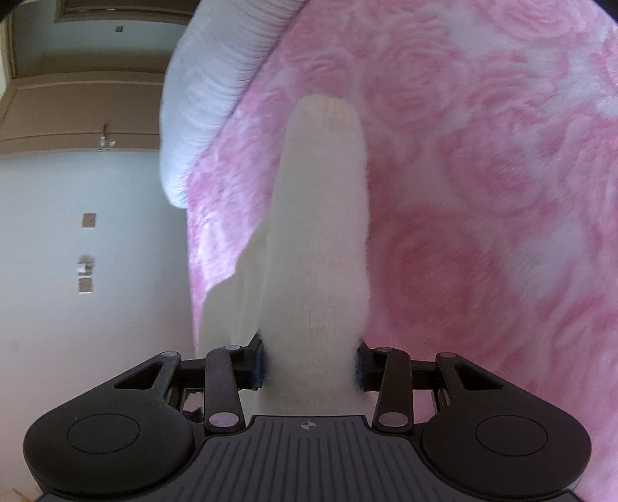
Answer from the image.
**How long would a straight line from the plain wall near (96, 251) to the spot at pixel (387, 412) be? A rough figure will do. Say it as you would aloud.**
One thousand nine hundred six millimetres

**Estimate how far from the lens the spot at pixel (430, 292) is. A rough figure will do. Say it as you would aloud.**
Two hundred twenty millimetres

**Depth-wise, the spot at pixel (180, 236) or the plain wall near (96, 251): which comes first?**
The plain wall near (96, 251)

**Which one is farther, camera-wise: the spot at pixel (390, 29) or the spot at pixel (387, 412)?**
The spot at pixel (390, 29)

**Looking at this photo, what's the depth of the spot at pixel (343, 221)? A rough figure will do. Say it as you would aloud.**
One hundred thirty millimetres

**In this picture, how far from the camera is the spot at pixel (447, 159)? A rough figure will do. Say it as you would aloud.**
One hundred ninety-nine millimetres

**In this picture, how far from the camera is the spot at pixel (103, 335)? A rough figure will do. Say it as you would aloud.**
One thousand three hundred sixty-one millimetres

